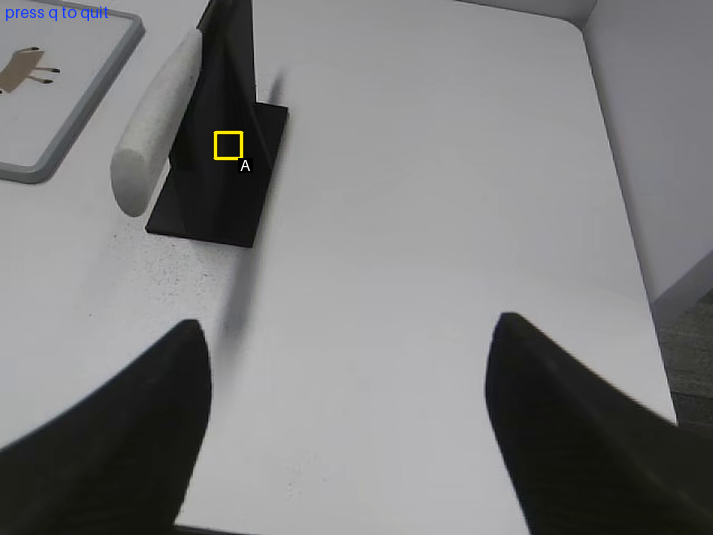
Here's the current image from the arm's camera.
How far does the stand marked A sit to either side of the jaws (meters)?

left: 0.086m

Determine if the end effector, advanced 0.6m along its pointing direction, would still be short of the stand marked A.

no

